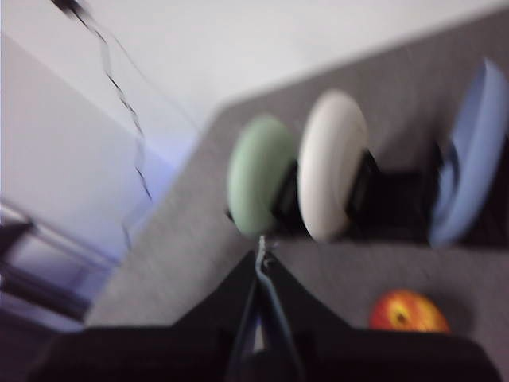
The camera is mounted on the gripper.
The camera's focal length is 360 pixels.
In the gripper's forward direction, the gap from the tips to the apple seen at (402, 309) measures 18 cm.
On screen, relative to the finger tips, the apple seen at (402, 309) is lower.
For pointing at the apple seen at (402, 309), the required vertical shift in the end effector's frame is down.
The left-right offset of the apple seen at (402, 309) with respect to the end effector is 14 cm to the right.
